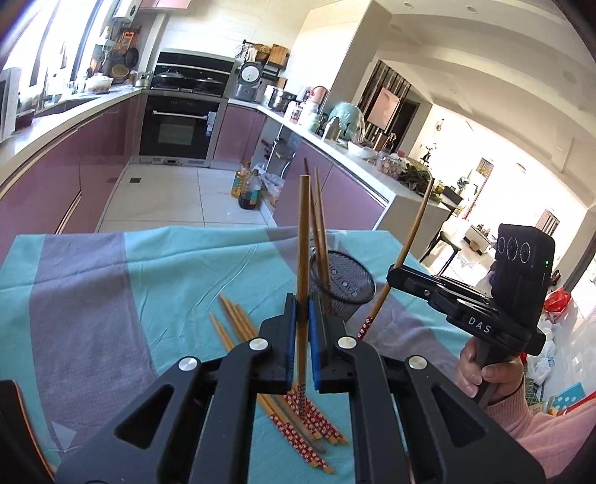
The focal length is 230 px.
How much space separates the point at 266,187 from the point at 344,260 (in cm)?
159.3

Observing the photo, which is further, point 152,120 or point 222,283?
point 152,120

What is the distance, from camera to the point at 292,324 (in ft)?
0.299

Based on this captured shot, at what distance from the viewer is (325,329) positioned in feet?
0.284

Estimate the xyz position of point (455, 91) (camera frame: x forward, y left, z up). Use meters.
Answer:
(2.529, -2.550, 2.474)

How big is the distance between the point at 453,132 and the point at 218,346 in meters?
5.716

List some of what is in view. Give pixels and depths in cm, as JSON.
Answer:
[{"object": "cloth-covered worktop", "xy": [112, 283], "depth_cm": 21.3}]

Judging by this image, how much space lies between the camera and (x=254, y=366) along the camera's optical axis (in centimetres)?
6.9

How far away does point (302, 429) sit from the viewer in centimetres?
17.8

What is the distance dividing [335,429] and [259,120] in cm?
240.0

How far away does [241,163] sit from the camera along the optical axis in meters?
2.384

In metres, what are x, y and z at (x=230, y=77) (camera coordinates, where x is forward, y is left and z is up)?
(1.995, 0.782, 1.834)

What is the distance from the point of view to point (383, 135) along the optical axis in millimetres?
1307

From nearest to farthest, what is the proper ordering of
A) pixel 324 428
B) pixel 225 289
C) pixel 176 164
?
pixel 324 428, pixel 225 289, pixel 176 164

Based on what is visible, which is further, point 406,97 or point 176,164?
point 406,97

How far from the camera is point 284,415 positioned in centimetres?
18.6

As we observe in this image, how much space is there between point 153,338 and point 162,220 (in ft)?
4.810

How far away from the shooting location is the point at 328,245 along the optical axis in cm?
48.0
